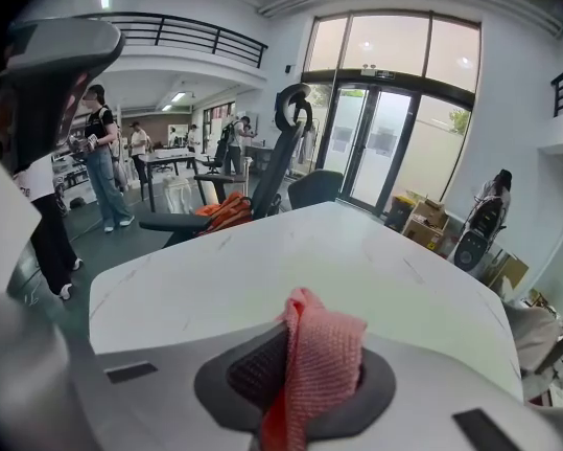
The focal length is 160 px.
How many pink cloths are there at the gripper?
Just one
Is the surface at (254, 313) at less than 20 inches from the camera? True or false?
True
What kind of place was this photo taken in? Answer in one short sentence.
It is a bright indoor workspace with high ceilings, tall windows and a glass door.
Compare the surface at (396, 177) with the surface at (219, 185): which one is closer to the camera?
Should be the surface at (219, 185).
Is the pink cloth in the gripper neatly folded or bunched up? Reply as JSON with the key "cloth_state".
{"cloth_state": "bunched up"}
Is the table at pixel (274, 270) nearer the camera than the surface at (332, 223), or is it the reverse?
It looks like the table at pixel (274, 270) is nearer.
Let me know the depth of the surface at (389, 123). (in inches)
It's 90.7 inches away.
